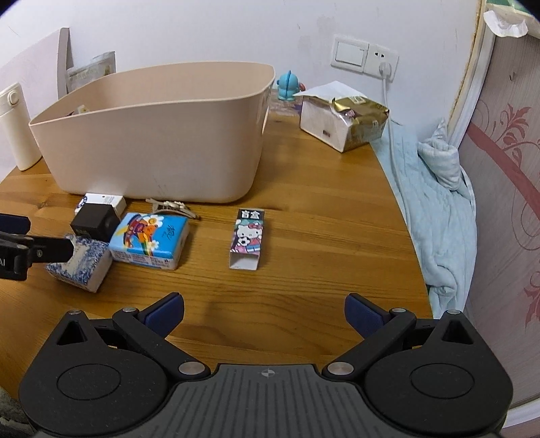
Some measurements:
<question>From the Hello Kitty box seen at column 248, row 239 to the patterned pack seen at column 79, row 266: what is the 3D move in camera-relative left/right, up/down and forward/back? Measure in inches.</question>
<answer>5.8 inches left, 0.9 inches down, 1.2 inches back</answer>
<question>Across the image, toward the patterned pack, which way does the gold-wrapped package need to go? Left or right?</question>
<answer>left</answer>
<question>is the light blue cloth seen at column 435, row 209 left or right of the patterned pack in this picture?</question>
<answer>right</answer>
<question>Is the gold-wrapped package supposed to come closer to the camera or go farther from the camera to get to the patterned pack?</question>
<answer>closer</answer>
<question>Does moving the Hello Kitty box seen at column 248, row 239 to where the light blue cloth seen at column 435, row 209 is mean moving it farther from the camera or closer to the camera?</question>
<answer>farther</answer>
<question>With respect to the image's vertical axis, is the gold-wrapped package displaced down or up from the light blue cloth seen at column 435, row 209?</question>
<answer>up</answer>
<question>At a 2 inches opening, is the Hello Kitty box seen at column 248, row 239 narrow enough for the gripper fingers? Answer yes or no.</question>
<answer>yes</answer>
